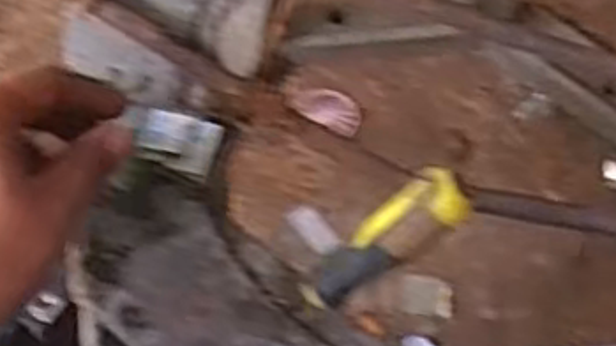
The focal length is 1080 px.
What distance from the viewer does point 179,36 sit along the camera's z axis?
0.518m

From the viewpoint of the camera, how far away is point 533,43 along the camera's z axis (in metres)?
0.535

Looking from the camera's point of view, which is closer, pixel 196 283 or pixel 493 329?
pixel 196 283

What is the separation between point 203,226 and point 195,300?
0.112ft

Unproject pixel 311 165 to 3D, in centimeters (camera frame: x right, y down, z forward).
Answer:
(0.3, -0.6, 85.3)

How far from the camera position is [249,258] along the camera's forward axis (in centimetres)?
48.0

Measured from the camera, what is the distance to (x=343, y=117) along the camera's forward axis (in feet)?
2.927

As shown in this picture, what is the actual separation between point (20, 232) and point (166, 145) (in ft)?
0.408

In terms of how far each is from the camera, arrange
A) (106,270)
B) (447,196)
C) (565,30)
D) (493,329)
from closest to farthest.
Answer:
(447,196) → (106,270) → (493,329) → (565,30)

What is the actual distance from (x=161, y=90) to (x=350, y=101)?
0.408m

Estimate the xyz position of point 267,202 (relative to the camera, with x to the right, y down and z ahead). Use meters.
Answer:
(-0.032, 0.023, 0.852)

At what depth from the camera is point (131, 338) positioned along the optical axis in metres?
0.461

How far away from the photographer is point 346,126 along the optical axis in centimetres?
88.8

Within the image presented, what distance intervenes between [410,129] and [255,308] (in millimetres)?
441

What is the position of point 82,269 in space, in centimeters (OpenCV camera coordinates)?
(-9.9, 4.2, 46.7)

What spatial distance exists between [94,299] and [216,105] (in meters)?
0.108

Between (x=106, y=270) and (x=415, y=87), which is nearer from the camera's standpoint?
(x=106, y=270)

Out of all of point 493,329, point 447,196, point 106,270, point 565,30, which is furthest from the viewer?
point 565,30

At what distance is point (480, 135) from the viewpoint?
2.890 ft

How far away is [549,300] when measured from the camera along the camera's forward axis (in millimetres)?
849

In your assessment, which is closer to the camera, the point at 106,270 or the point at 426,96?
the point at 106,270

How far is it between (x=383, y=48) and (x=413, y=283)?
20.6cm

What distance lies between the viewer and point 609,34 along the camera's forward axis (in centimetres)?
95.2
